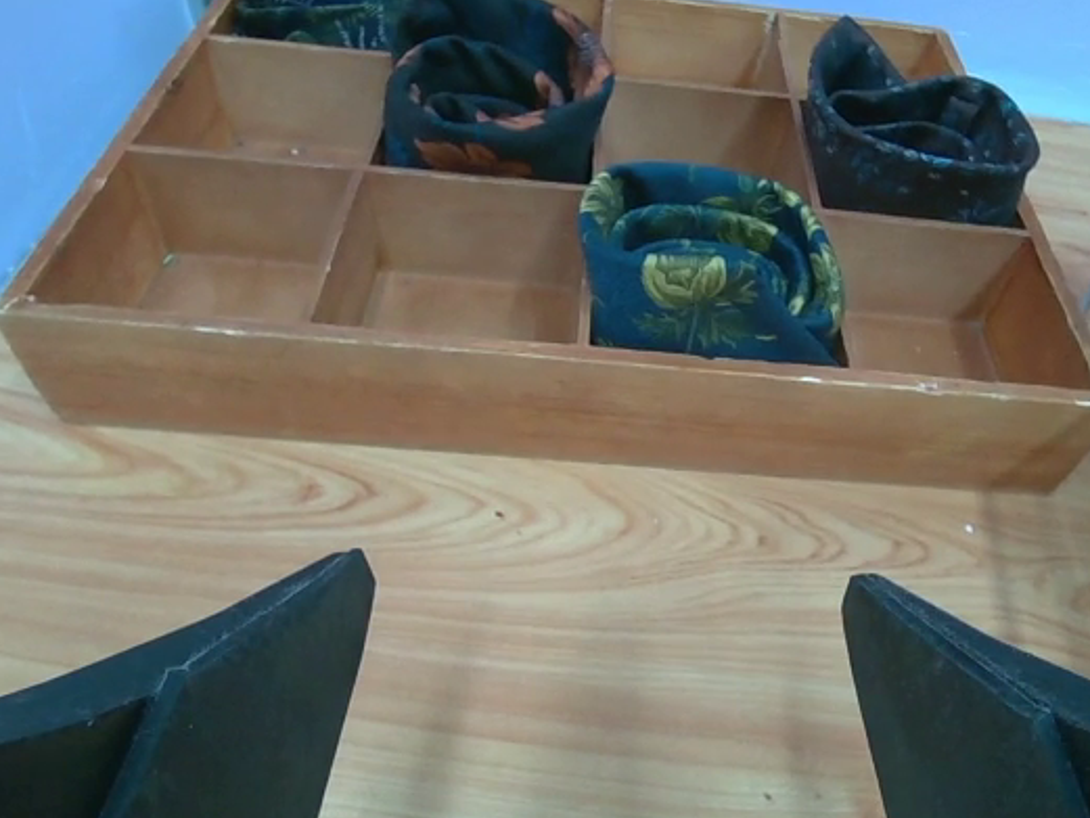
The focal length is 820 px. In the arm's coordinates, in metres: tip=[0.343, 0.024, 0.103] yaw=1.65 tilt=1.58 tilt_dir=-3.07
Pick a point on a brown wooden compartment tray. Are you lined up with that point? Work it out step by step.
Brown wooden compartment tray: at (243, 277)
Where the gripper would land if lowered straight down: (579, 771)
Gap right in the picture ≈ -0.140 m
Gap up in the picture ≈ 0.182 m
Picture right, in the arm's axes = (cos(yaw), sin(yaw)) = (cos(1.65), sin(1.65)) = (-0.079, 0.997)
Picture up, in the arm's axes = (-sin(yaw), cos(yaw)) = (-0.997, -0.079)
Move = gap right · picture right + gap up · picture up = -0.140 · (-0.079, 0.997) + 0.182 · (-0.997, -0.079) = (-0.170, -0.154) m
Goal = tip + move = (0.343, 0.024) + (-0.170, -0.154) = (0.173, -0.130) m
Distance to move = √((-0.170)² + (-0.154)²) = 0.229 m
Lined up (within 0.02 m)? 0.229 ≥ 0.02, so no
